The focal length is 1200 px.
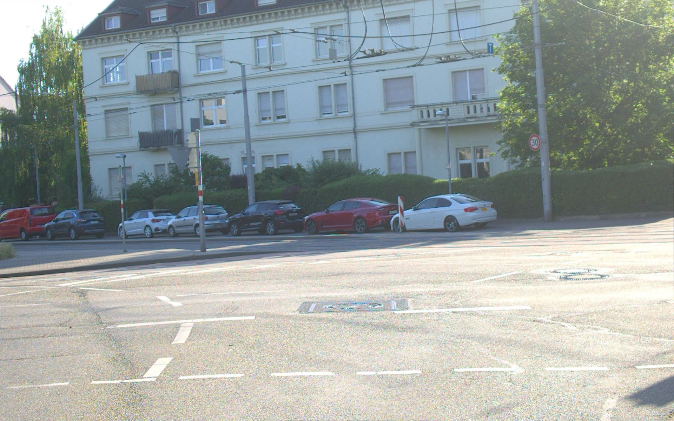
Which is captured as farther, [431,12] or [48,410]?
[431,12]

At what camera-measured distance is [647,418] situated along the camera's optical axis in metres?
7.67

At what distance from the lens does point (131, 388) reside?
914cm

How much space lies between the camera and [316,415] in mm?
7923

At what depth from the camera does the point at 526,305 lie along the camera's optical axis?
13.8 m

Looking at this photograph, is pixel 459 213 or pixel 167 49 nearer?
pixel 459 213

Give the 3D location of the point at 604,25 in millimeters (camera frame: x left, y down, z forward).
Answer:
(-10714, -7138, 47760)

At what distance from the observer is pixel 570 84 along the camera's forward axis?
160 ft

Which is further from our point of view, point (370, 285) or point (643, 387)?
point (370, 285)

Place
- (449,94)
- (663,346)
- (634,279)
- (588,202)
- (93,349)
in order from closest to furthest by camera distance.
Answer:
1. (663,346)
2. (93,349)
3. (634,279)
4. (588,202)
5. (449,94)

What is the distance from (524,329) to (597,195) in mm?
33120

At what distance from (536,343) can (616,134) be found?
1616 inches

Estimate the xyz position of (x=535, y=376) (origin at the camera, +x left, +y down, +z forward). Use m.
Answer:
(-1.53, 1.29, 9.20)

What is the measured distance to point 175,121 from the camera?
3112 inches

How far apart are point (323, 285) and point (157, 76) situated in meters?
62.8

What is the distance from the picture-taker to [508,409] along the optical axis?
8.00 metres

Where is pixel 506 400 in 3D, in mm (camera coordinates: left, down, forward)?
(-1181, 1329, 8279)

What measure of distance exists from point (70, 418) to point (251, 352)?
287 centimetres

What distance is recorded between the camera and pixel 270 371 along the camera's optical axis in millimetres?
9636

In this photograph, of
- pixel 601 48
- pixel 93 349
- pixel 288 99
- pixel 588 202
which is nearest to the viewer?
pixel 93 349

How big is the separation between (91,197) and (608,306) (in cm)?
6069

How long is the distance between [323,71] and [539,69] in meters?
24.4

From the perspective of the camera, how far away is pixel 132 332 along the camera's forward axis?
12.6 m
